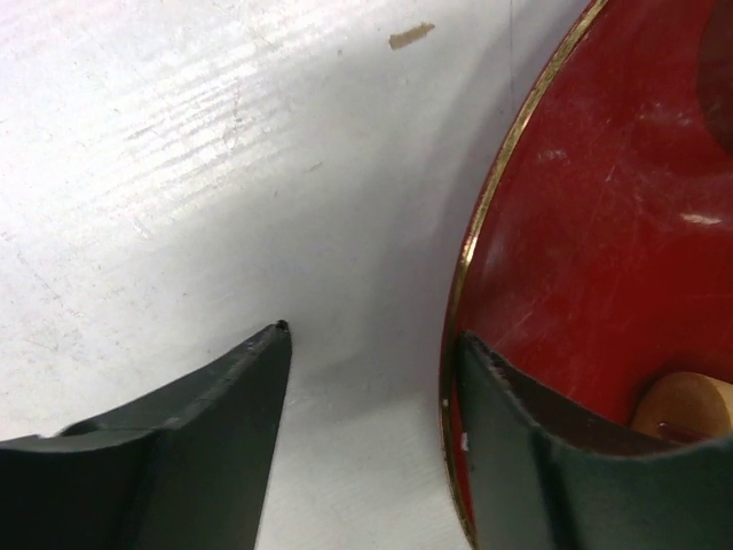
Prompt: What's the range from the camera to point (104, 301) (centimetres)? Return JSON.
Response: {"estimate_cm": 14.5}

Prompt: Which object, point (693, 287) or point (535, 116), has more distance to the camera? Return JSON.
Response: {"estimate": "point (693, 287)"}

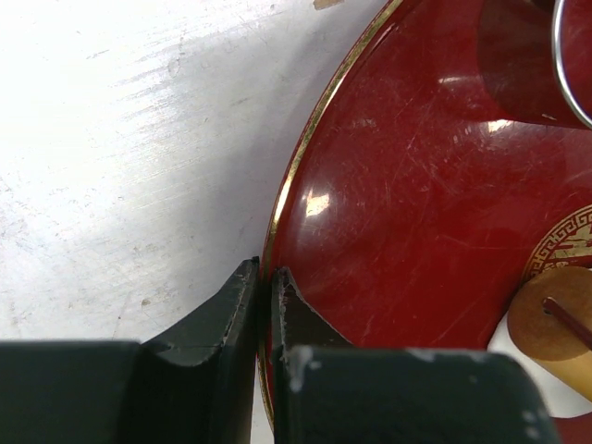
Prompt: What's the range from the camera to point (513, 412) (centimetres)? Return JSON.
Response: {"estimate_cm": 3.0}

Prompt: Which object, point (297, 304) or point (102, 279), has more distance to the camera? Return JSON.
Response: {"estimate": "point (102, 279)"}

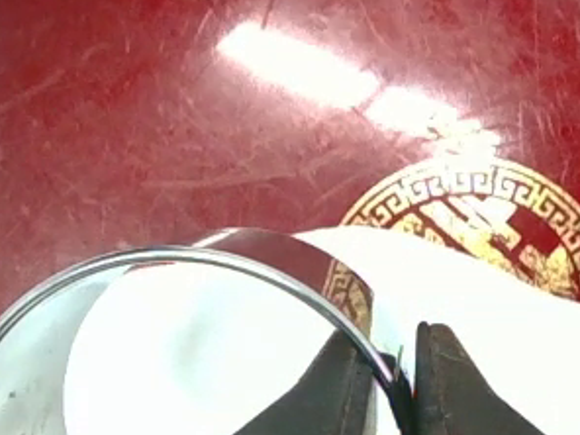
Prompt: What's the range from the camera to point (481, 349) (centimetres)? Return JSON.
Response: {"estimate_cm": 19.5}

